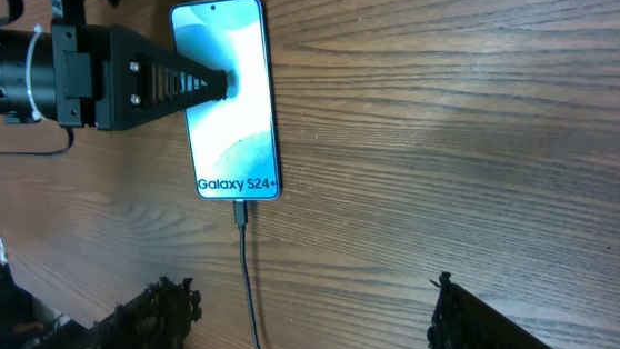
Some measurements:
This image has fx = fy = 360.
real distance the surface at (275, 257) to the surface at (438, 127) = 18.8 cm
the surface at (147, 146) or the surface at (438, 127) farther away = The surface at (147, 146)
the surface at (456, 281) depth from viewpoint = 24.5 cm
the surface at (296, 315) camera depth = 33.9 cm
